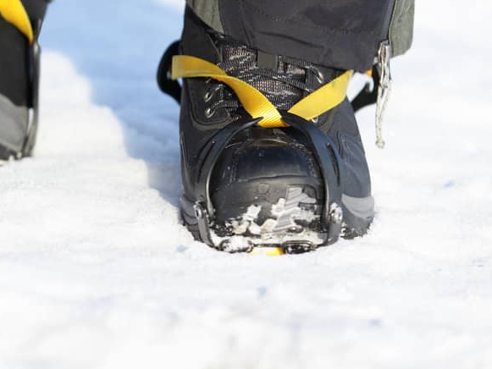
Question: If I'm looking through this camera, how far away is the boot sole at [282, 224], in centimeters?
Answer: ~97.9 cm.

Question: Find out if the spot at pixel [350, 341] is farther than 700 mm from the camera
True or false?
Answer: True.

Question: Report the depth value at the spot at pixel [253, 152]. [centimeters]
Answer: ~99.0 cm.

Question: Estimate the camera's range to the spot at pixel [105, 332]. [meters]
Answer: ~0.838 m.

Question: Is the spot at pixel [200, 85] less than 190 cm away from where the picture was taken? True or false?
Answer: True.

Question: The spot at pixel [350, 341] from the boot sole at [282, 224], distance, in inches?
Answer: ~5.8 in.

